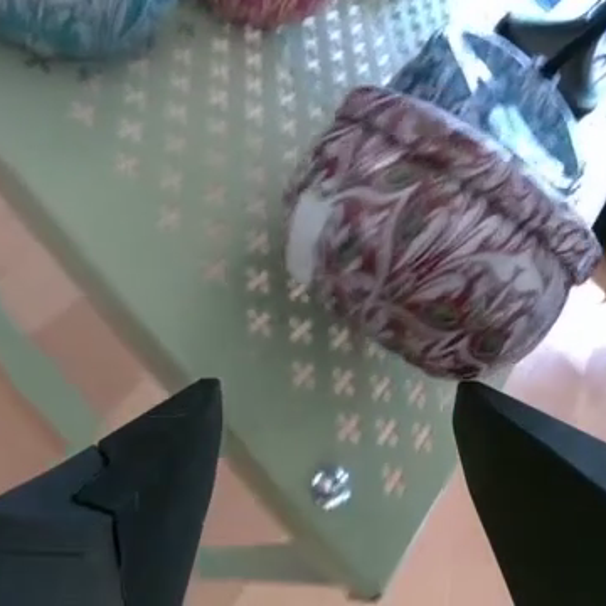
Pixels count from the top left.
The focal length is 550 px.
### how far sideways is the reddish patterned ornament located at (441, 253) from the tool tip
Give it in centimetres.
1.9 right

